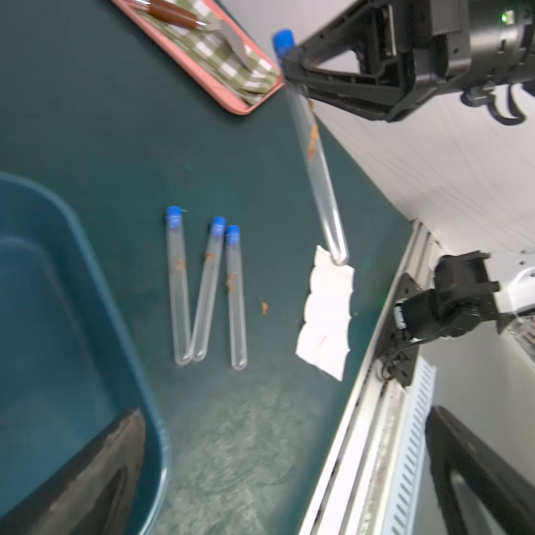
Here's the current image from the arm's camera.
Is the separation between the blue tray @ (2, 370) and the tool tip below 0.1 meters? no
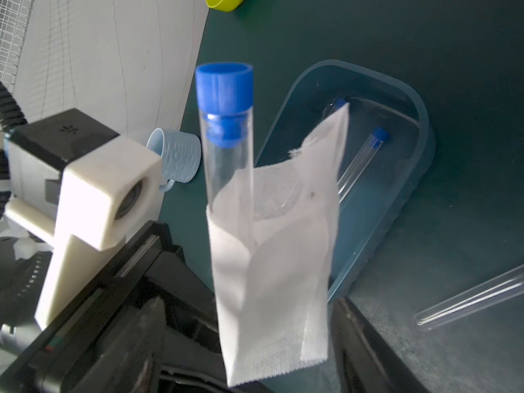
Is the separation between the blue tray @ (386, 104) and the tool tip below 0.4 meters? yes
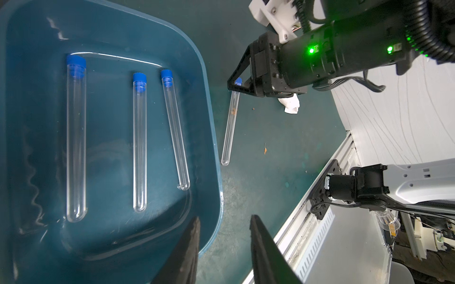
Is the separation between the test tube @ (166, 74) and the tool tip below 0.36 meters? yes
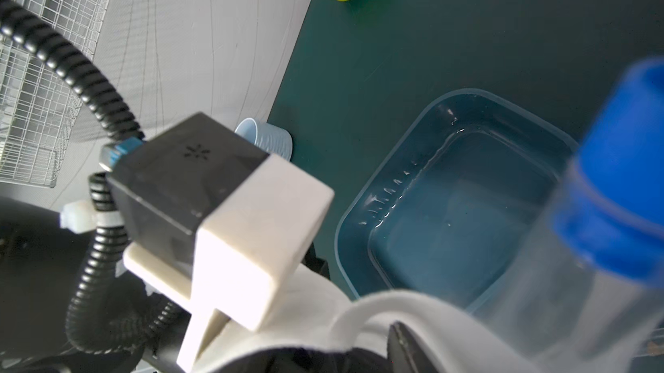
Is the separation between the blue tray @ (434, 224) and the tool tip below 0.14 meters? no
